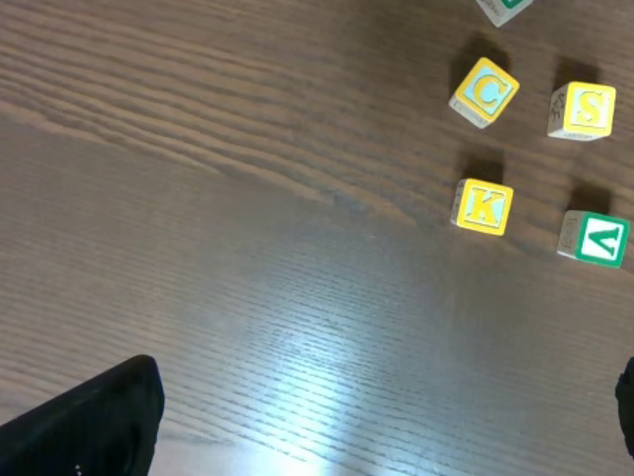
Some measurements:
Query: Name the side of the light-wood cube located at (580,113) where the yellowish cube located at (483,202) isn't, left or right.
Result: Right.
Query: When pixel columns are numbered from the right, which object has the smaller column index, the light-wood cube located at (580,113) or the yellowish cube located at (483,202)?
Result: The light-wood cube.
